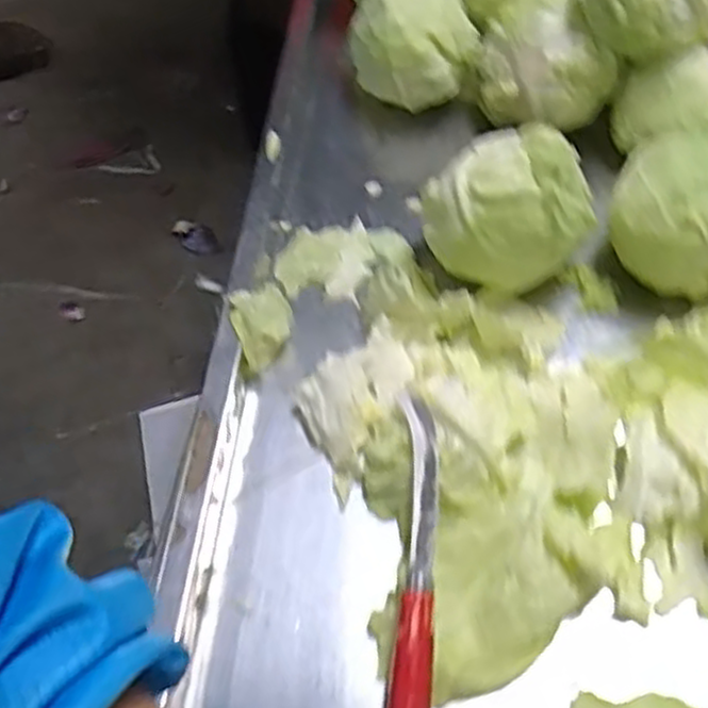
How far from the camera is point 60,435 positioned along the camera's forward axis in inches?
62.17

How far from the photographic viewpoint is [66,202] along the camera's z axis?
200.0cm

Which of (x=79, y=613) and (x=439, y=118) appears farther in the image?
(x=439, y=118)

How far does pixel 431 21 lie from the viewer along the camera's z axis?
71.1 cm

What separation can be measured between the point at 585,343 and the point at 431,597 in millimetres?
236

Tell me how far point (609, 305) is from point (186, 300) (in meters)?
1.272

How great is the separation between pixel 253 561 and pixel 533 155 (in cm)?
33.5

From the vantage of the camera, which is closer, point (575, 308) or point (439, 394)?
point (439, 394)

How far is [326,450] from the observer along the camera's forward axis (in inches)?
22.56

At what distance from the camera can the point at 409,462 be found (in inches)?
20.80

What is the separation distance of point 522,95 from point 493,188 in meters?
0.169

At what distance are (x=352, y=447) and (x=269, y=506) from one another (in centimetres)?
6.9

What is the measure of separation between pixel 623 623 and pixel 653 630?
0.067ft

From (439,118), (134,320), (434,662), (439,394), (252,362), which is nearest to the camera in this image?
(434,662)

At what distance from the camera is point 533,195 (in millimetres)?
565

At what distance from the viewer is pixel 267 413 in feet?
1.970

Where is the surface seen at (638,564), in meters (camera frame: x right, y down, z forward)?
(0.178, 0.131, 0.527)

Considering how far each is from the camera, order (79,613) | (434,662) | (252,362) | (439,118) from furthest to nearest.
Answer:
(439,118)
(252,362)
(434,662)
(79,613)

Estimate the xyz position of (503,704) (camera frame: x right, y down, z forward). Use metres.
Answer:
(0.088, 0.206, 0.500)

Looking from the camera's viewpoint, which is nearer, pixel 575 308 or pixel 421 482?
pixel 421 482

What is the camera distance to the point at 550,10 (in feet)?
2.170

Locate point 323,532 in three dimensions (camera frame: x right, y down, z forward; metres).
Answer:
(-0.021, 0.118, 0.550)

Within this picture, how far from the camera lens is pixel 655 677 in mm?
495
